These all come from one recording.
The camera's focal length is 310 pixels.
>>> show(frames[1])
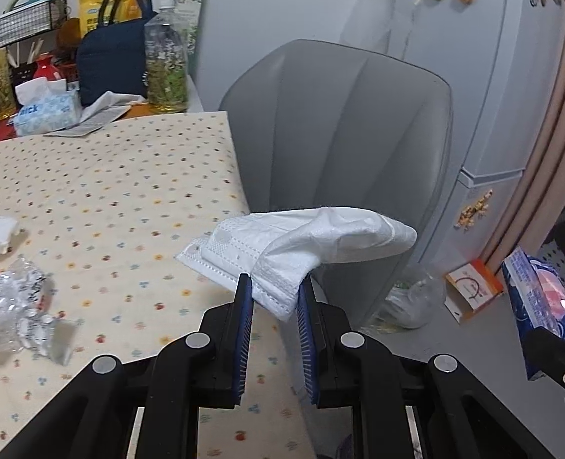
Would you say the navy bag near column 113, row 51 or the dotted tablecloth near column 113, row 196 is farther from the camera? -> The navy bag
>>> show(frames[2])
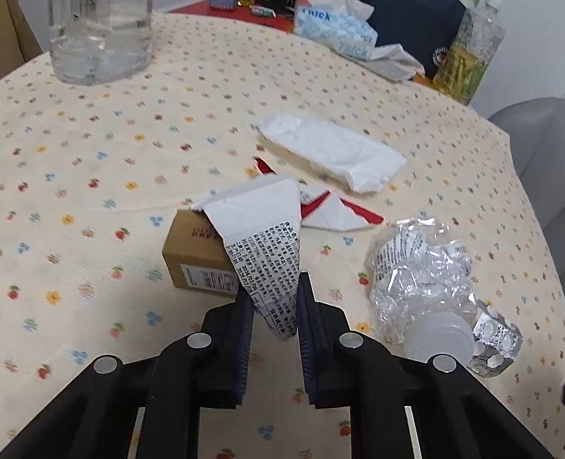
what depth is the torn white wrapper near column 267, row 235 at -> 12.0 centimetres
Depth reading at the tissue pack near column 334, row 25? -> 40.9 centimetres
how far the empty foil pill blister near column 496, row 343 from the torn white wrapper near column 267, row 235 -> 14.2 centimetres
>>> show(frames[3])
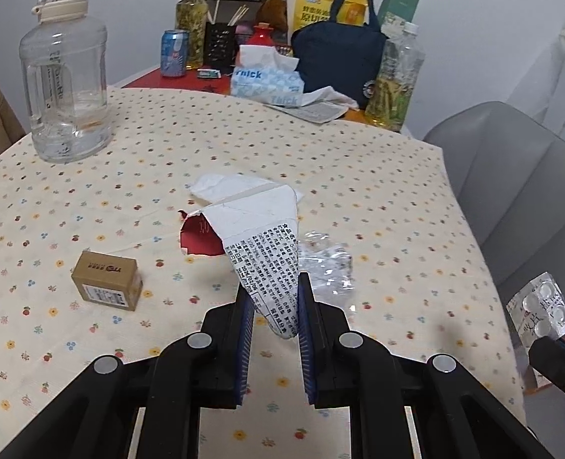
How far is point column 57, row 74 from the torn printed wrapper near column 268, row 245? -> 33.6 centimetres
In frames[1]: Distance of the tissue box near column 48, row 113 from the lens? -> 42.0 centimetres
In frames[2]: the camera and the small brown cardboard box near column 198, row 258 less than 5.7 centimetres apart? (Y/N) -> N
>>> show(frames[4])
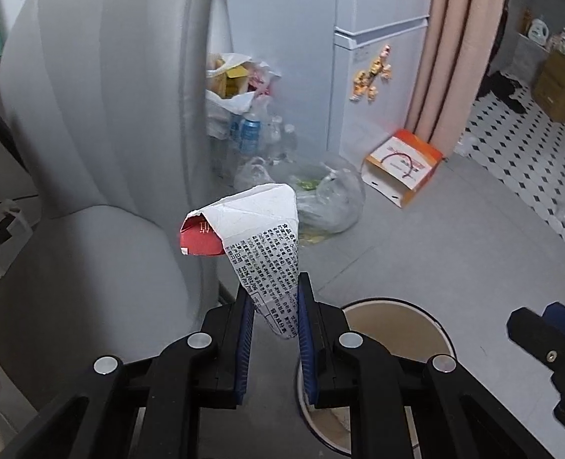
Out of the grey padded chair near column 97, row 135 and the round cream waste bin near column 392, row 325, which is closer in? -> The grey padded chair
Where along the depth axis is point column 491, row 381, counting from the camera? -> 67.9 centimetres
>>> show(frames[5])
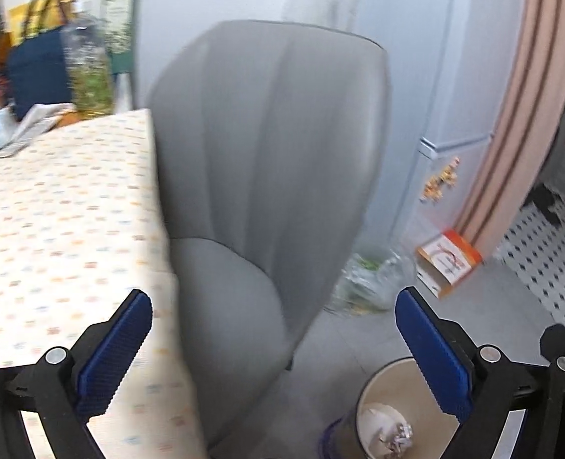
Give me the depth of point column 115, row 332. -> 7.9 centimetres
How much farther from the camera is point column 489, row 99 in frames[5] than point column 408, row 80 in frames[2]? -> 31.9 centimetres
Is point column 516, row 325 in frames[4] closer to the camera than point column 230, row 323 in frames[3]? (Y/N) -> N
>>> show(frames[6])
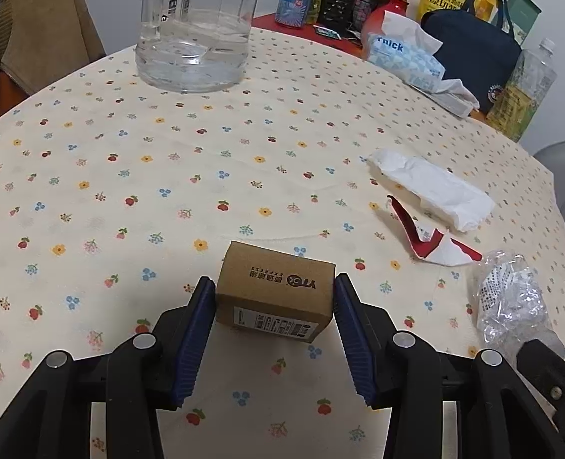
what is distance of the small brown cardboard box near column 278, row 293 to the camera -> 11.4 centimetres
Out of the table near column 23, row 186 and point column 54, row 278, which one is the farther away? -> The table near column 23, row 186
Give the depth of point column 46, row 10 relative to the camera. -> 25.2 centimetres
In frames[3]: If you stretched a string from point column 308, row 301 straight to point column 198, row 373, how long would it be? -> 4.6 centimetres
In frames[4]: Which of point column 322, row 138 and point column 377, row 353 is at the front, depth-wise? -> Point column 377, row 353
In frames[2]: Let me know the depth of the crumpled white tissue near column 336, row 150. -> 21.5 centimetres
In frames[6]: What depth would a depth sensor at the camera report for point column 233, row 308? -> 11.8 centimetres
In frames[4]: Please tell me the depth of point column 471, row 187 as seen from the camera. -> 108.8 centimetres
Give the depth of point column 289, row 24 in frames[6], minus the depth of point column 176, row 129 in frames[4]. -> 31.0 centimetres
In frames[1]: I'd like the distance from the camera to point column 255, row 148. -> 61.9 centimetres
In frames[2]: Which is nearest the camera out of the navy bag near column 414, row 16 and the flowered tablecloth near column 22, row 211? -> The flowered tablecloth
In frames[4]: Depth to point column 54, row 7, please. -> 27.4 centimetres
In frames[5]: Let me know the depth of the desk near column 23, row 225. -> 26.1 centimetres
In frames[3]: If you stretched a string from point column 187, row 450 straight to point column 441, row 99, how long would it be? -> 115.9 centimetres
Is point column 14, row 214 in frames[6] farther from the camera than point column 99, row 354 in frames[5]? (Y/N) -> Y
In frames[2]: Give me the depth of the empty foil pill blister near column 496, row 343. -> 13.3 centimetres
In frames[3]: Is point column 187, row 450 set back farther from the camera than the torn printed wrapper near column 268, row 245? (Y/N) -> N
